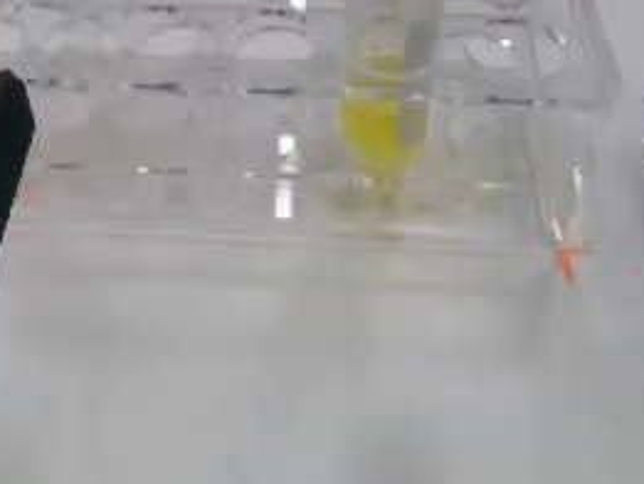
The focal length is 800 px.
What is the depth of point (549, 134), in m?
0.26
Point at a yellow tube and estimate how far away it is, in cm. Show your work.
Location: (396, 6)
Edges: (347, 22), (441, 23)
Size in the image = sqrt((441 - 347)^2 + (23 - 22)^2) = 94 px
True size ≈ 2.6 cm
Depth = focal length * true size / size in the image = 800 * 2.6 / 94 = 22.1 cm
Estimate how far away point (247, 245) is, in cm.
27.4
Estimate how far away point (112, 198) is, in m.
0.29
